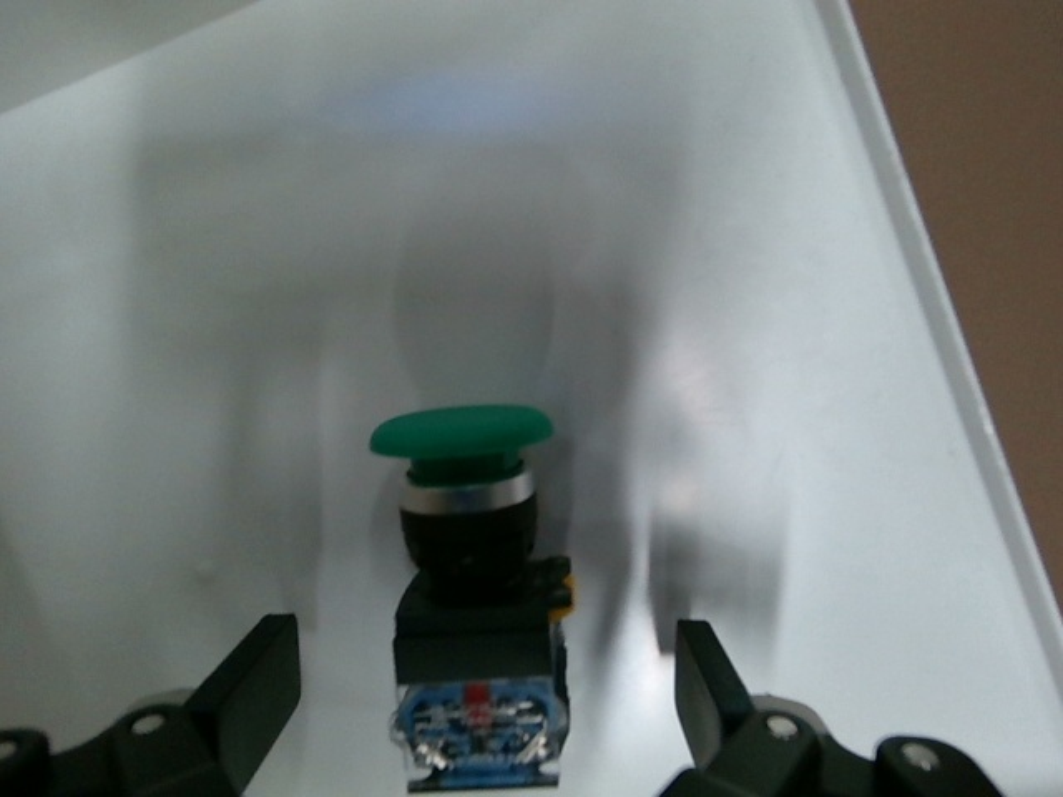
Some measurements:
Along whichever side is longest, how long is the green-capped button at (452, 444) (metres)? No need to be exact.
0.04
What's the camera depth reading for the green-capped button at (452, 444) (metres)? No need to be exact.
0.13
